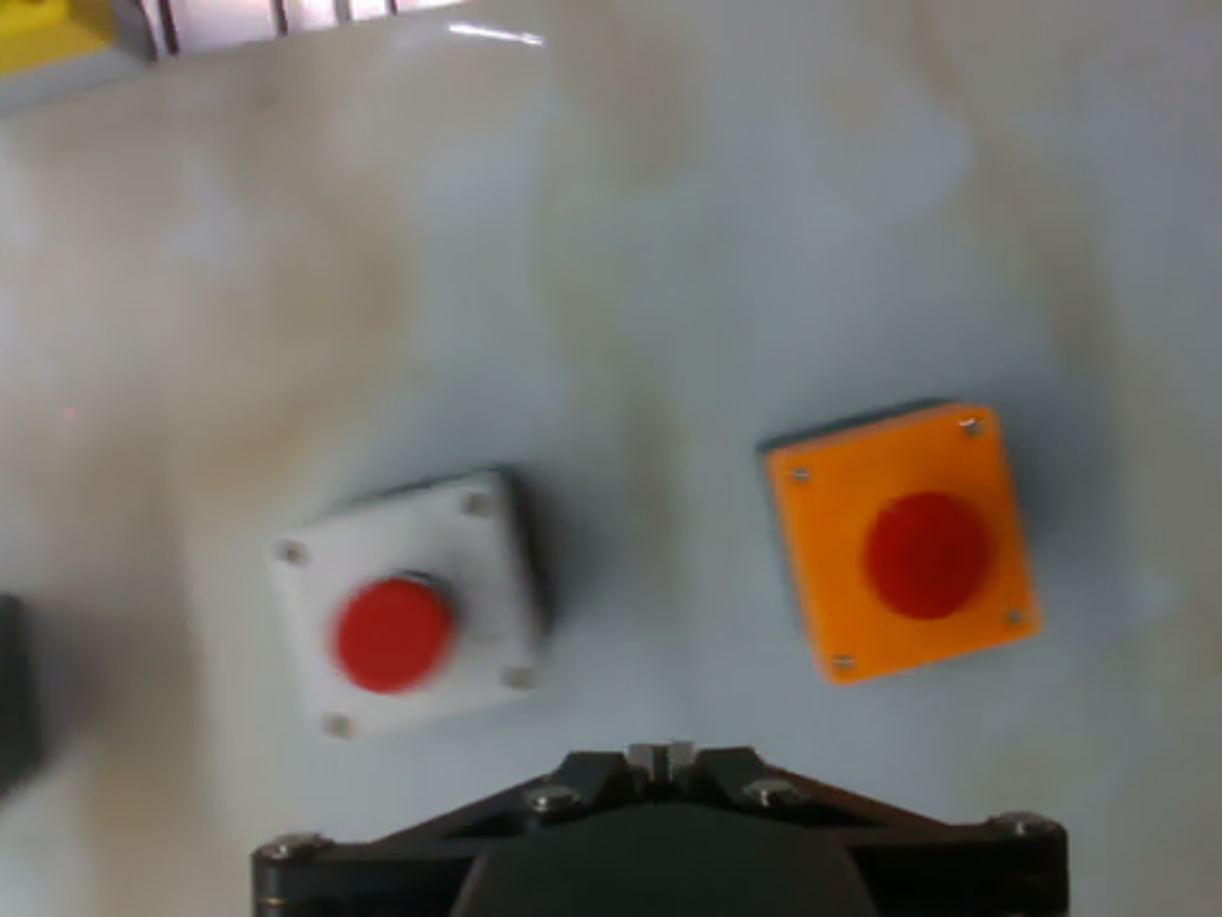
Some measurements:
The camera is 40.4 centimeters above the tabletop.
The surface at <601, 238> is 0.0 centimeters above the tabletop.
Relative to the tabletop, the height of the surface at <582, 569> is 0.0 centimeters.
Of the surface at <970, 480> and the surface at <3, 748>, the surface at <970, 480> is higher.
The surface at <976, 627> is 6.1 centimeters above the tabletop.
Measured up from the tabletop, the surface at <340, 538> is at 4.7 centimeters.
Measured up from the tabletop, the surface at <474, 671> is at 4.6 centimeters.
